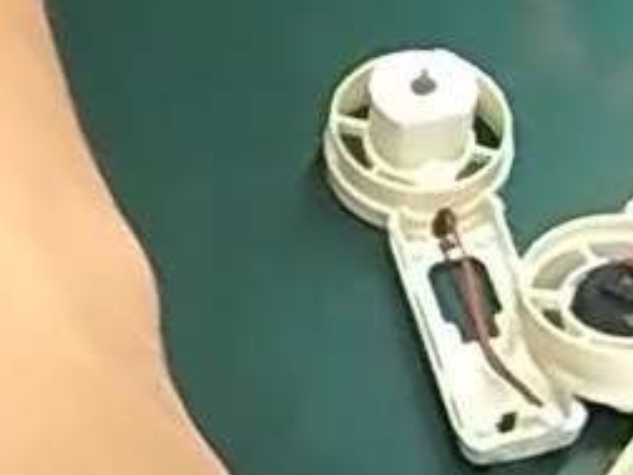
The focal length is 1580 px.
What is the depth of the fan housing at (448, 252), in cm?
31.8
